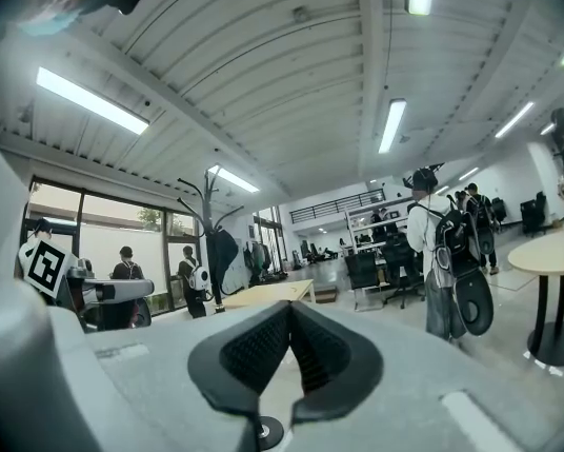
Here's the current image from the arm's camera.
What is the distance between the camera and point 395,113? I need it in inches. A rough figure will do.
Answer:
52 inches
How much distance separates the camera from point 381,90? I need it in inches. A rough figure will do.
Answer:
53 inches
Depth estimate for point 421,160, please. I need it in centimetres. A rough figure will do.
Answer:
290 centimetres
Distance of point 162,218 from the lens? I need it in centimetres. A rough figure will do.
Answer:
299 centimetres
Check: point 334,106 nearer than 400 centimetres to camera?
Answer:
Yes
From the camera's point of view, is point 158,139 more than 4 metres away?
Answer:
No
